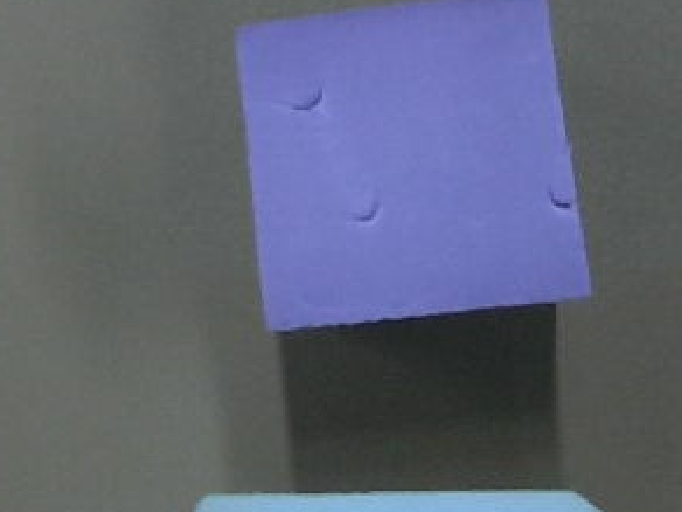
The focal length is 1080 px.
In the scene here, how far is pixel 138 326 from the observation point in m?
0.27

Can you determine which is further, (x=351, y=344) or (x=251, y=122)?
(x=351, y=344)

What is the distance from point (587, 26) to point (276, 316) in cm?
11.4

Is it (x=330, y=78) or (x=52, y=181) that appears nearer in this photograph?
(x=330, y=78)

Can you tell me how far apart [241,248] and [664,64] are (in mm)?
113

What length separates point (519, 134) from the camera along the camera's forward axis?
204mm

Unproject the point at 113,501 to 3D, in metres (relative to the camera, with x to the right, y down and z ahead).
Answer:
(-0.056, 0.060, 0.271)

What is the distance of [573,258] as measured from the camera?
0.20 metres

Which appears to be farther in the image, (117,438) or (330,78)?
(117,438)

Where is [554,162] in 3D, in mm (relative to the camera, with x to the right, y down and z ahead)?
(40, -18, 204)

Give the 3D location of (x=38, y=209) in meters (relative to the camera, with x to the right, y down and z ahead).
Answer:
(-0.077, -0.012, 0.274)

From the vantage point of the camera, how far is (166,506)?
0.886 feet

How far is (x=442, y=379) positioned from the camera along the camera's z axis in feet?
0.87

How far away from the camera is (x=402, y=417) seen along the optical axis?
10.45 inches

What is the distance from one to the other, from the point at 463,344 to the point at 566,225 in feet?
0.22

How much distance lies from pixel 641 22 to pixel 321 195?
0.346ft

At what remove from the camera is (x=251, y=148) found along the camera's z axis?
0.683 ft

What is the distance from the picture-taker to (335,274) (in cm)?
20.6

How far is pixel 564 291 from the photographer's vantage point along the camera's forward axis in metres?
0.20

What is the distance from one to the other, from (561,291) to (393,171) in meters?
0.04
